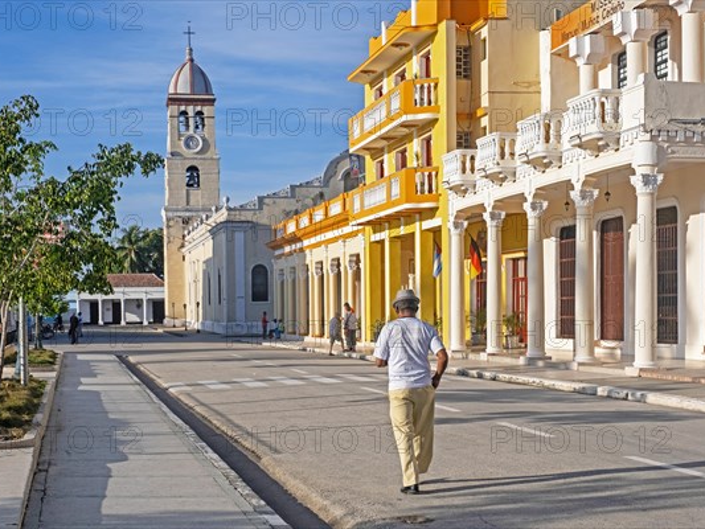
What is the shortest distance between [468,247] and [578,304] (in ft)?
42.6

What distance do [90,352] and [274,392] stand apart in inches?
1031

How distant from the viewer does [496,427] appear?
49.4ft

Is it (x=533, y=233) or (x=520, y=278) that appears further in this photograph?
(x=520, y=278)

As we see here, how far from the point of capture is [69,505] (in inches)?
376

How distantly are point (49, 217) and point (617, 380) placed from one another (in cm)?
1129

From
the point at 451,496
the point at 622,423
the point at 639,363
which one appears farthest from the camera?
the point at 639,363

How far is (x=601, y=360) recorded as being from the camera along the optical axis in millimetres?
27123

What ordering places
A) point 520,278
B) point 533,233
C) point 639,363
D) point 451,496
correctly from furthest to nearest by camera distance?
point 520,278
point 533,233
point 639,363
point 451,496

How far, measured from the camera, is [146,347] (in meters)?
54.1

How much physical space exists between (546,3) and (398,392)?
27388 millimetres

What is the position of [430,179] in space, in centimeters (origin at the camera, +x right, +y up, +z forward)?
(260, 284, 3730)

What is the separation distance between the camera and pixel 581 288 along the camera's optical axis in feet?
85.7

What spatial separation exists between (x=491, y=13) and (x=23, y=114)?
21766 mm

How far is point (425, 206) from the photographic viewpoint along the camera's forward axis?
122 ft

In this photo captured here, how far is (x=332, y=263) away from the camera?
52440mm

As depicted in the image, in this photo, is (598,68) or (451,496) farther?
(598,68)

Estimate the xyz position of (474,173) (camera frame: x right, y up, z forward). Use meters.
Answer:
(3.64, 2.71, 33.55)

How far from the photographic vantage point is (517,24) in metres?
34.8

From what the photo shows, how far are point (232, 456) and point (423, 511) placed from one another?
4.94 meters

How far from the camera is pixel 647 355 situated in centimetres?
2292

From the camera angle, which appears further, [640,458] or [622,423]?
[622,423]

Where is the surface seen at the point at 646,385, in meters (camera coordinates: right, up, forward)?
(5.40, -2.23, 20.62)
